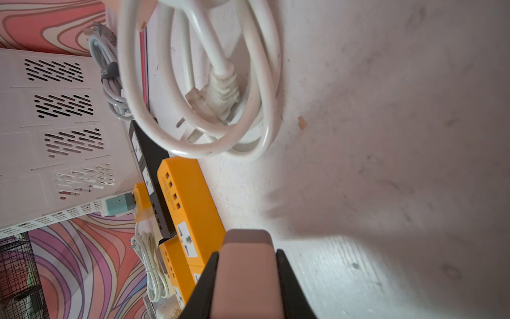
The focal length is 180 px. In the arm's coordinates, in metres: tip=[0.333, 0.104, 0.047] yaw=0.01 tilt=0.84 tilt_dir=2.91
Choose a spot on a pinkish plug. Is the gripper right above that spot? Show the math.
Pinkish plug: pixel (246, 271)
Going straight down, the gripper lands at: (288, 230)
Error right in the image ≈ 0.014 m (measured in the arm's xy plane; from this camera angle, the point appears left of the landing spot)
Error up in the image ≈ 0.014 m (measured in the arm's xy plane; from this camera angle, the point appears below the landing spot)
Image right, in the arm's axes = (cos(yaw), sin(yaw)) = (cos(0.01), sin(0.01)) = (1.000, 0.010)
Image up, in the arm's axes = (-sin(yaw), cos(yaw)) = (-0.010, 1.000)
Move = error right * image right + error up * image up = 0.014 * (1.000, 0.010) + 0.014 * (-0.010, 1.000) = (0.014, 0.014) m
New position = tip + move = (0.333, 0.104) + (0.014, 0.014) = (0.347, 0.118) m
Length of the move = sqrt(0.014^2 + 0.014^2) = 0.01980 m
Lined up (within 0.02 m)? 0.01980 < 0.02, so yes
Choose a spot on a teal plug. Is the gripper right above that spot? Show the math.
Teal plug: pixel (119, 206)
Going straight down, the gripper lands at: (288, 230)
Error right in the image ≈ -0.347 m
Error up in the image ≈ -0.109 m (measured in the arm's xy plane; from this camera angle, the point appears above the landing spot)
Image right, in the arm's axes = (cos(yaw), sin(yaw)) = (cos(0.01), sin(0.01)) = (1.000, 0.010)
Image up, in the arm's axes = (-sin(yaw), cos(yaw)) = (-0.010, 1.000)
Move = error right * image right + error up * image up = -0.347 * (1.000, 0.010) + (-0.109) * (-0.010, 1.000) = (-0.346, -0.112) m
New position = tip + move = (0.333, 0.104) + (-0.346, -0.112) = (-0.013, -0.008) m
Length of the move = sqrt((-0.346)^2 + (-0.112)^2) = 0.364 m
Lined up (within 0.02 m)? 0.364 >= 0.02, so no
